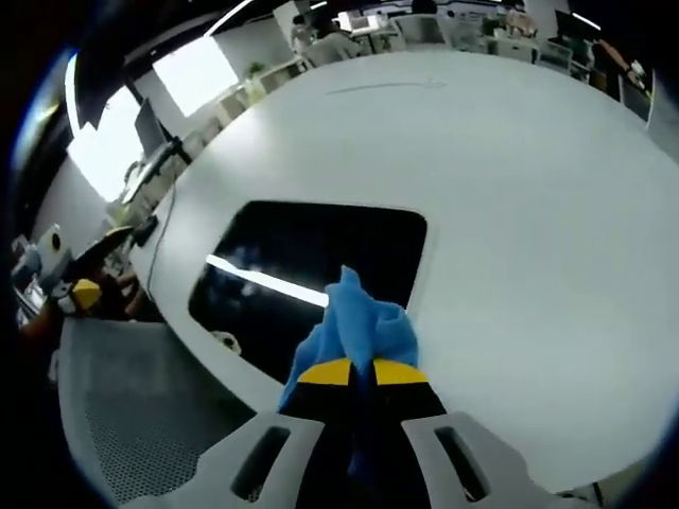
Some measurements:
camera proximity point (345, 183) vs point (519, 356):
point (519, 356)
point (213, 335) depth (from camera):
0.176 meters
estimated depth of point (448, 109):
0.259 meters
